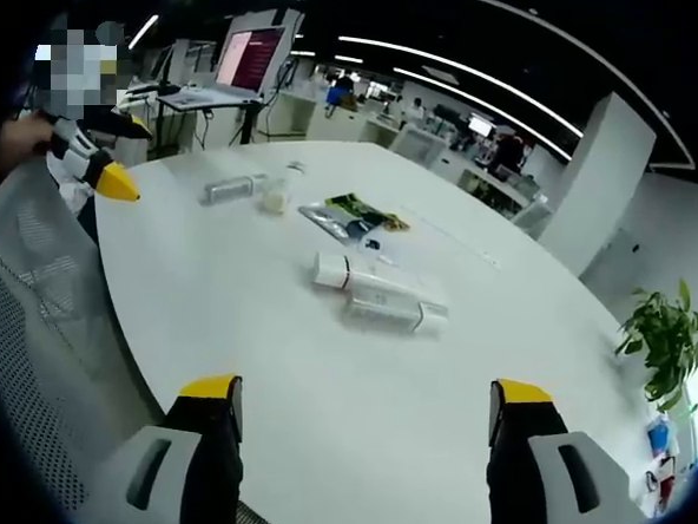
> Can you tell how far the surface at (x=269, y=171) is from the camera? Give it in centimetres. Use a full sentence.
Relative to the camera, the surface at (x=269, y=171) sits at a depth of 50.6 cm.
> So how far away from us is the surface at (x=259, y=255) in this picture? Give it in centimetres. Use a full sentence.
From the viewpoint of this photo, the surface at (x=259, y=255) is 29.8 cm away.
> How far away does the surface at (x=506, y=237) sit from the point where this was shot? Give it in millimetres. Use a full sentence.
Measured from the camera, the surface at (x=506, y=237) is 707 mm away.
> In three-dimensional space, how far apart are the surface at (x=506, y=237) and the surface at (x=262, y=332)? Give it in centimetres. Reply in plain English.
Straight-line distance, the surface at (x=506, y=237) to the surface at (x=262, y=332): 79.0 cm.
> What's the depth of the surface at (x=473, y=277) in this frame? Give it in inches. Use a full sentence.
Along the camera's viewing axis, the surface at (x=473, y=277) is 16.5 in out.
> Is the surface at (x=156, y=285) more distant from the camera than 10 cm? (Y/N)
Y
